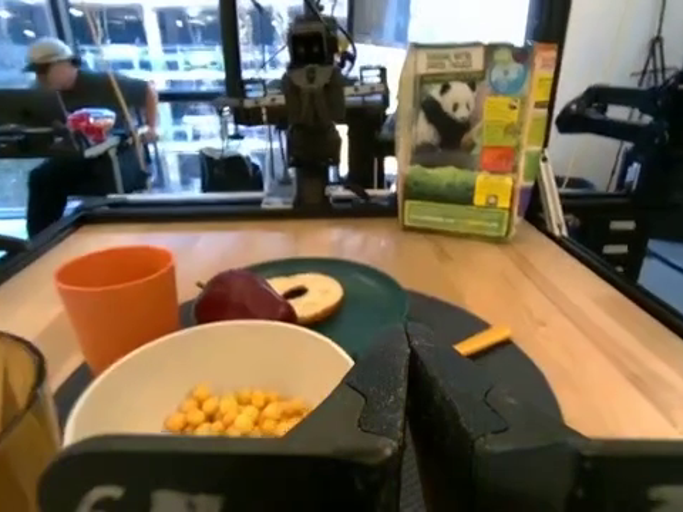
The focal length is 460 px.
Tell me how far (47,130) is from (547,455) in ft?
7.500

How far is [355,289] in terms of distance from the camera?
0.479 metres

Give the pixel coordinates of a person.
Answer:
(113, 103)

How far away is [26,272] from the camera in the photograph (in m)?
0.576

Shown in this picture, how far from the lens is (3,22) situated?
123.85 inches

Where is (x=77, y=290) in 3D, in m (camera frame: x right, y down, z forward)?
(-0.162, 0.022, 0.288)

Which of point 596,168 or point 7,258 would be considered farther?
point 596,168

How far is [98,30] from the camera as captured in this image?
3.209m

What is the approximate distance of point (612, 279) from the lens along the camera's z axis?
1.764ft

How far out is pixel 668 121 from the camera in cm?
71.3

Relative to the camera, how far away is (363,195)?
0.795m

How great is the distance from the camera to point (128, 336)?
1.003 feet

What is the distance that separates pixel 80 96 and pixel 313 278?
2.336 meters

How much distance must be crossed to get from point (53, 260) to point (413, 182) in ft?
1.634

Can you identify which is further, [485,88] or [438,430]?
[485,88]

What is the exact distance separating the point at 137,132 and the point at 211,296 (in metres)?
2.323

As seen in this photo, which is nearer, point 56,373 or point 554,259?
point 56,373

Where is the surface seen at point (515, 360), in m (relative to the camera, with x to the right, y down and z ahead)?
(0.150, 0.090, 0.389)
